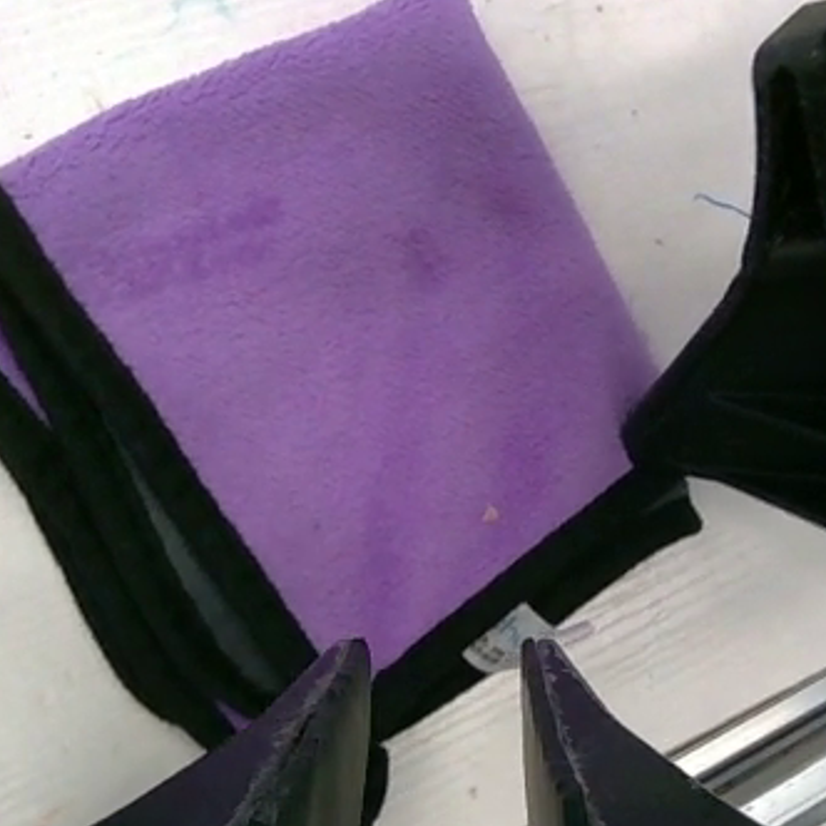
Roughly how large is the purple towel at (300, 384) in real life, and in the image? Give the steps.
Real size ≈ 15.8 cm
Endpoints: (148, 94), (459, 687)
Size in pixels = √((459 − 148)² + (687 − 94)²) = 670 px
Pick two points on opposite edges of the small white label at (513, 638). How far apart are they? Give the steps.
Real size ≈ 2.0 cm
Endpoints: (478, 668), (540, 617)
Size in pixels = √((540 − 478)² + (668 − 617)²) = 80 px
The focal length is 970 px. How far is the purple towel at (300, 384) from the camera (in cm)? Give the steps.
Distance = focal length × real size ÷ size in pixels = 970 × 15.8 ÷ 670 = 22.9 cm
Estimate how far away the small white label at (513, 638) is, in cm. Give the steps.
Distance = focal length × real size ÷ size in pixels = 970 × 2.0 ÷ 80 = 24.2 cm
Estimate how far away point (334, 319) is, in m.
0.236
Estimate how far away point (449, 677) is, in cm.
24.3
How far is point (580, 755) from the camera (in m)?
0.098
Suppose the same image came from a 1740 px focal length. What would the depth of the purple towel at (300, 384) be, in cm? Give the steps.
Distance = focal length × real size ÷ size in pixels = 1740 × 15.8 ÷ 670 = 41.0 cm
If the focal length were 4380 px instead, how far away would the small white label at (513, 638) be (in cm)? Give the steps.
Distance = focal length × real size ÷ size in pixels = 4380 × 2.0 ÷ 80 = 109.5 cm
